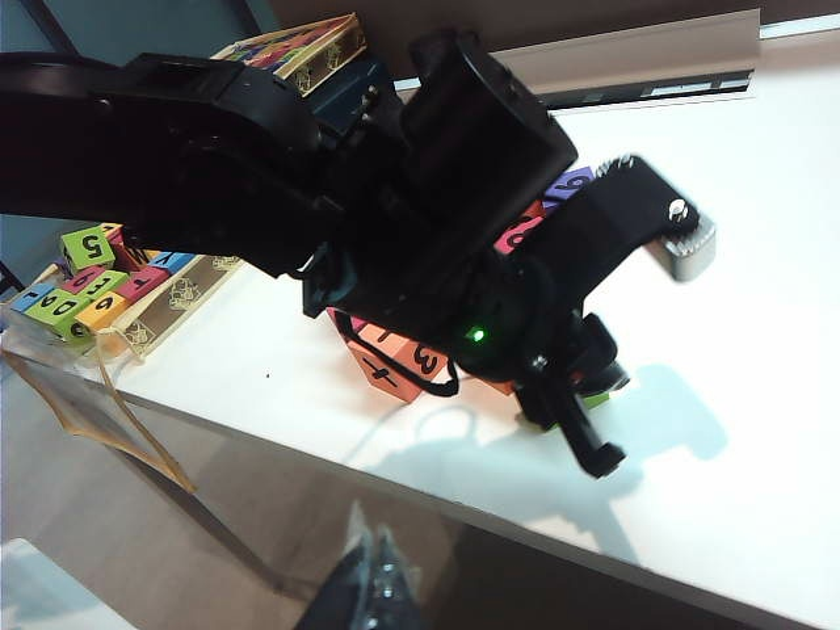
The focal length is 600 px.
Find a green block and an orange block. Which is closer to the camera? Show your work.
Green block: at (85, 248), depth: about 81.1 cm
Orange block: at (103, 311), depth: about 68.6 cm
Depths: 68.6 < 81.1
Closer to the camera: orange block
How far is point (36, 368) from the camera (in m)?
0.79
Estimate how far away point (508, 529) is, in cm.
38.3
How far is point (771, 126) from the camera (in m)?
0.60
